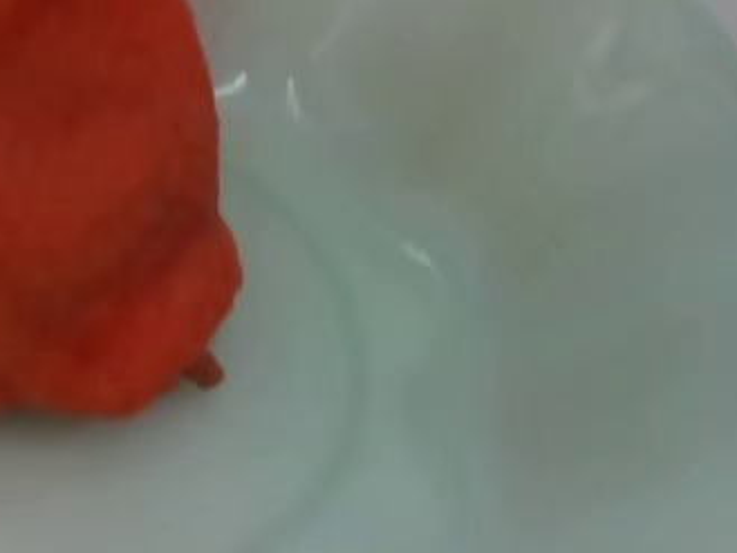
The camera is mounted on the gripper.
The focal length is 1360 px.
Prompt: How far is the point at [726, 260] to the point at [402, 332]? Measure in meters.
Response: roughly 0.059 meters

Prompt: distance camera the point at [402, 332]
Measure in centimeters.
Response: Depth: 24.6 centimeters.

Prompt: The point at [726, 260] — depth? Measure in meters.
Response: I'd say 0.227 meters.

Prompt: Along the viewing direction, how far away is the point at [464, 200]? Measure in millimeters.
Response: Looks like 256 millimeters.

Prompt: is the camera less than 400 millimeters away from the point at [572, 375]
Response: yes

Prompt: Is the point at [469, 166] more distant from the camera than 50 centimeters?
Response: no

